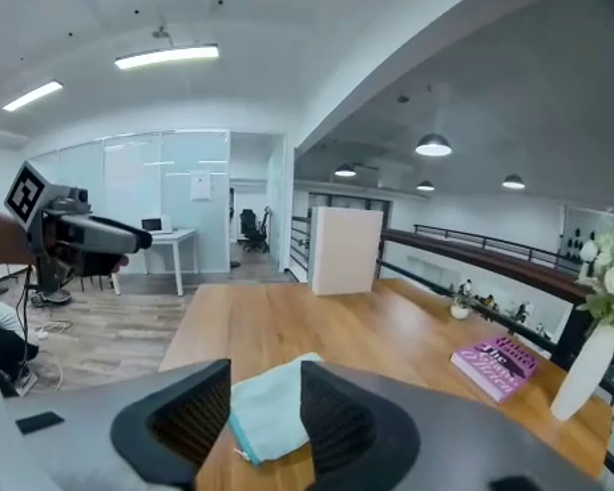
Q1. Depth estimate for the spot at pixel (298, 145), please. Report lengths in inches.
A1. 118.7

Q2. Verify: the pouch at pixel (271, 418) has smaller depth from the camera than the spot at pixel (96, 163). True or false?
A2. True.

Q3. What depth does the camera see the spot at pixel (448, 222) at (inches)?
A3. 225.3

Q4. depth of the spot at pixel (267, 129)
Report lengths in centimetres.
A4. 291.3

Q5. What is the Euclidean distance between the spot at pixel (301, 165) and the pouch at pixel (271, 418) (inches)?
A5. 222.3

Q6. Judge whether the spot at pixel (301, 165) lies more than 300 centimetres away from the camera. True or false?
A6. True.

